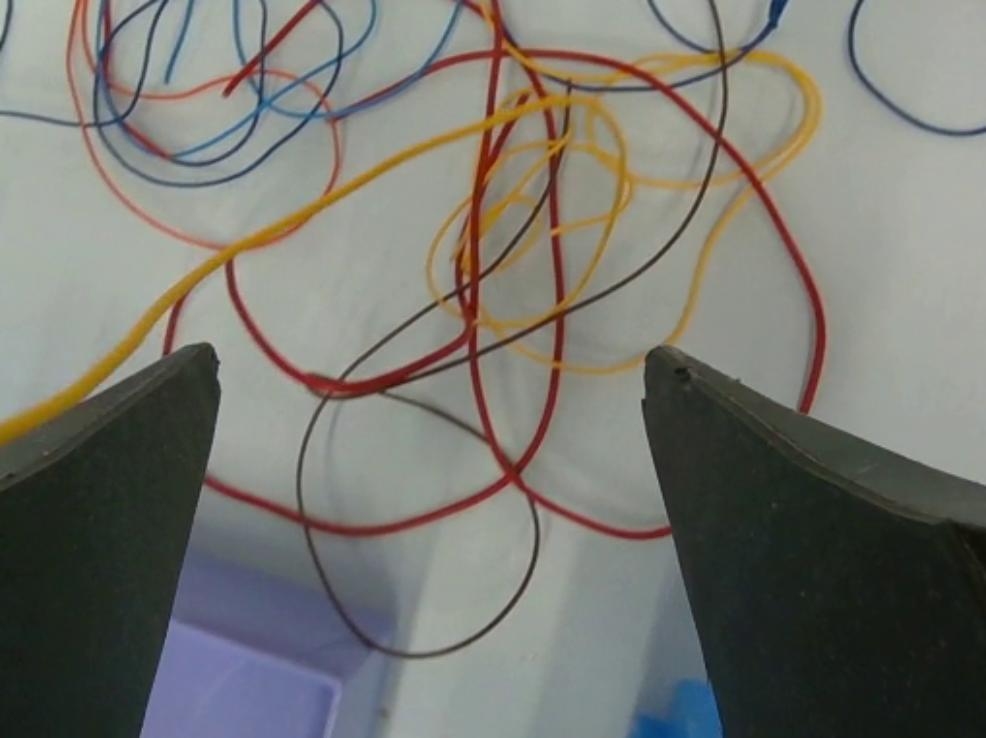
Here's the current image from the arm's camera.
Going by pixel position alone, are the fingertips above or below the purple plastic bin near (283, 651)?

above

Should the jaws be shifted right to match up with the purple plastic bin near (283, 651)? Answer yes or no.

no

